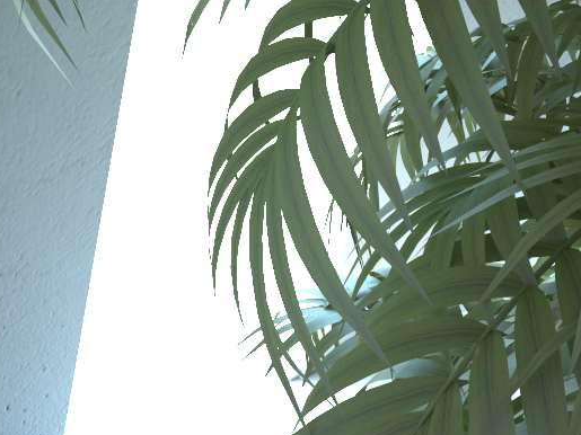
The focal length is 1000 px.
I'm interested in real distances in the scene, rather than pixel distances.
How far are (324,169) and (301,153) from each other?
200cm

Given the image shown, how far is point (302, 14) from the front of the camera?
1.39ft

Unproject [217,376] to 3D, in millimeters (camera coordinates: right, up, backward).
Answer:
(-201, -439, -2759)

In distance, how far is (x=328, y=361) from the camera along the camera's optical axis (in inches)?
29.4

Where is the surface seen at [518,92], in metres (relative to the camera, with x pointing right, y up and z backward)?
(0.12, 0.07, -0.52)

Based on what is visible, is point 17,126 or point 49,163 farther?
point 49,163

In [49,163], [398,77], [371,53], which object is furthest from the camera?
[371,53]

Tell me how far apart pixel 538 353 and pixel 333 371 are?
85 mm

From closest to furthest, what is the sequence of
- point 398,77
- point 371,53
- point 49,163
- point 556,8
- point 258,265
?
1. point 398,77
2. point 258,265
3. point 556,8
4. point 49,163
5. point 371,53

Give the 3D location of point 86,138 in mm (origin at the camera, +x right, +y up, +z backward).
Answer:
(-313, 122, -1551)

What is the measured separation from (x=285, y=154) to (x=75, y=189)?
1.29 metres

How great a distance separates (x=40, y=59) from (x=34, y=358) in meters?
0.74

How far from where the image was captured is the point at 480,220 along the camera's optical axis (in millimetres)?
417

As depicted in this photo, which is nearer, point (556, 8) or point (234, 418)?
point (556, 8)

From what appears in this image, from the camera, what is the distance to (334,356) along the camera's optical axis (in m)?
0.75

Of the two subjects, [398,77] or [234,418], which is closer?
[398,77]

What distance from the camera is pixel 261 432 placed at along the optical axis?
2.48 m

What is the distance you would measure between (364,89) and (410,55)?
2 centimetres

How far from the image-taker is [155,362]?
112 inches

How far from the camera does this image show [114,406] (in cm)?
265

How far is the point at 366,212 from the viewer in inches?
14.3

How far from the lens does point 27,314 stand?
181 centimetres

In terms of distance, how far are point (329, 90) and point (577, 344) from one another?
1906 mm
